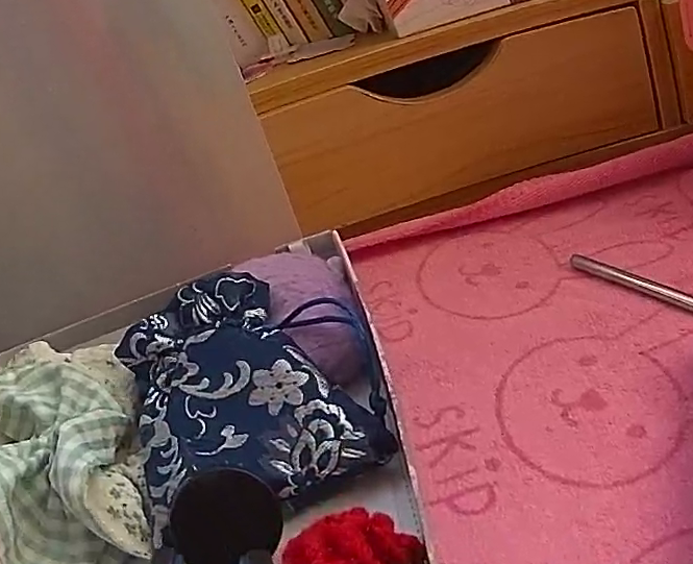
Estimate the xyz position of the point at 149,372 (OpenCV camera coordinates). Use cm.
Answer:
(-7.1, 3.3, 27.4)

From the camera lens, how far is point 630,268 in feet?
1.016

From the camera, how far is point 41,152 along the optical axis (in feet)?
1.149

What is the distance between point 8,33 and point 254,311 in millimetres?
193

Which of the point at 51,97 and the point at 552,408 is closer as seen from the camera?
the point at 552,408

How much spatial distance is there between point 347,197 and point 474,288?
94mm

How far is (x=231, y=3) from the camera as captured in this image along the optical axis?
418 millimetres

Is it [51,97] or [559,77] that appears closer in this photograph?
[51,97]

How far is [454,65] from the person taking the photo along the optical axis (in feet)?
1.262

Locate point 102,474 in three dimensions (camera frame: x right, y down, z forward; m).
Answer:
(-0.076, 0.060, 0.228)

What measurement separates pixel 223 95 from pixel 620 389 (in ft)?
0.684

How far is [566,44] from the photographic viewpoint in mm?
374

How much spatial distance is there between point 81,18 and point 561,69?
0.236 metres

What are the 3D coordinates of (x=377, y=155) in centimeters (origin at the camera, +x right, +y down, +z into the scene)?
(1.7, -6.3, 38.8)

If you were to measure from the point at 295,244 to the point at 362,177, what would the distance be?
74mm

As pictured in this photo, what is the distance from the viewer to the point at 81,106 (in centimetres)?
34.6

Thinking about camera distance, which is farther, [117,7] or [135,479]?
[117,7]

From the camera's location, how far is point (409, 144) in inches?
15.21

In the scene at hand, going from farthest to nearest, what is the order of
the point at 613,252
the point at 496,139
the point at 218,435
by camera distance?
the point at 496,139, the point at 613,252, the point at 218,435

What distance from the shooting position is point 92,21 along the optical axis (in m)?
0.336

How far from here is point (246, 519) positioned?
8.44 inches

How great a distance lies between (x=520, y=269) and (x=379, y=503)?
0.143 meters

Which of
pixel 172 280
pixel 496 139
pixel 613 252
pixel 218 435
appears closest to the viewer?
pixel 218 435
